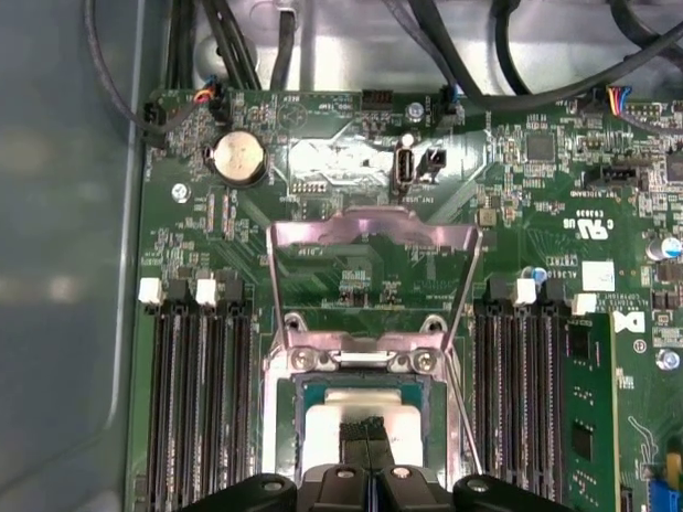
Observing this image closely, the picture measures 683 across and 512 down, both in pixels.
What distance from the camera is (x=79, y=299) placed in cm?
14.0

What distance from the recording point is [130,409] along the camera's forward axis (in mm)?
166

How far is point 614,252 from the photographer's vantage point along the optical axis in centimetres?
17.6

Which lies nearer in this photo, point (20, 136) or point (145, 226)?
point (20, 136)

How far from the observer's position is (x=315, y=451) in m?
0.159

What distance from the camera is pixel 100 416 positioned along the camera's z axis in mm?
153

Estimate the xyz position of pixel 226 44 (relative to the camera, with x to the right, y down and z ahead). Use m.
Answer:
(-0.051, -0.093, 0.193)

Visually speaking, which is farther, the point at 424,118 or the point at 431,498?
the point at 424,118

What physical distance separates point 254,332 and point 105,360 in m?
0.054

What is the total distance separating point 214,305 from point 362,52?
13.0cm

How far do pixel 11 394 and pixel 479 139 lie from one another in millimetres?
179

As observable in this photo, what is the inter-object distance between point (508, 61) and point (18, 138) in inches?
7.09

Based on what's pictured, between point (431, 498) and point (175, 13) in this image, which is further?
point (175, 13)

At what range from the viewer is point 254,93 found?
18.2cm

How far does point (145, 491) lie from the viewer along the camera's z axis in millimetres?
163

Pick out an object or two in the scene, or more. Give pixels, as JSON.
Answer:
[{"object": "cpu cover", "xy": [369, 225]}]

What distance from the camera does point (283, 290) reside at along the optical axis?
173 mm

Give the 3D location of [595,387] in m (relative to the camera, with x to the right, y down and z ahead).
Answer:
(0.086, 0.045, 0.147)
